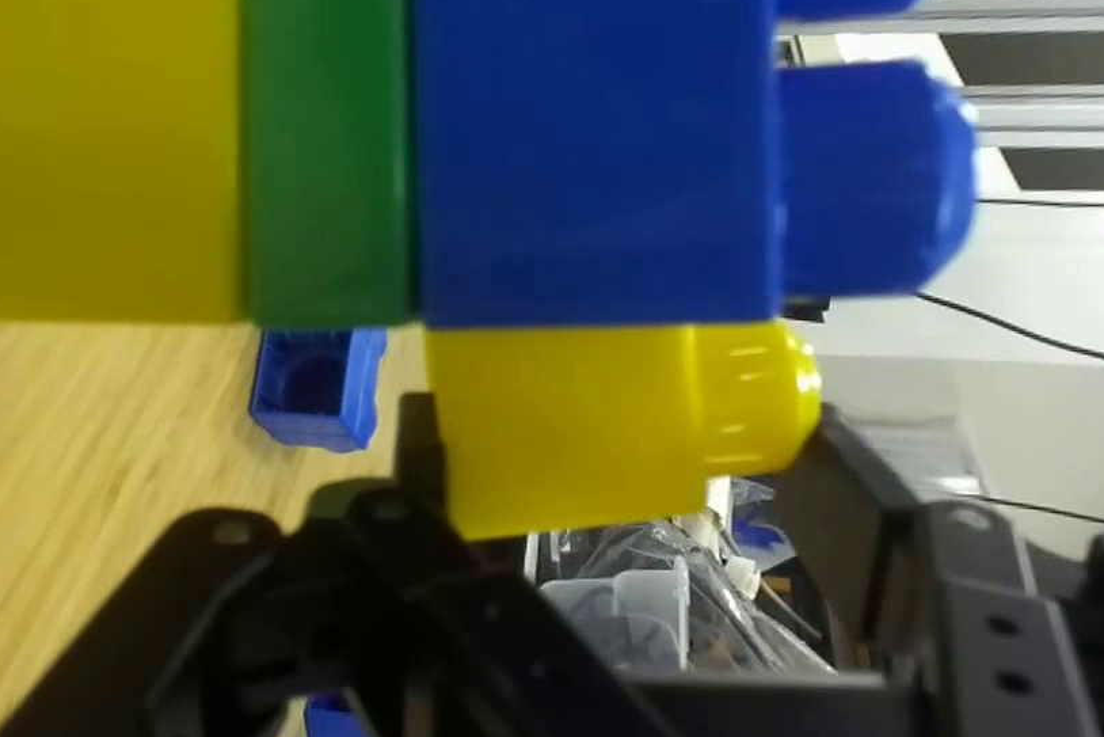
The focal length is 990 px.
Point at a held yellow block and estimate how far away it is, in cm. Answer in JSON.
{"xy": [568, 425], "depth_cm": 14.1}
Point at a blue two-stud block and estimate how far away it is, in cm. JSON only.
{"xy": [597, 84], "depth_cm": 10.9}
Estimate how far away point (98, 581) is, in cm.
24.0
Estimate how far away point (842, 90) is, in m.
0.114
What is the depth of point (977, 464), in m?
1.954
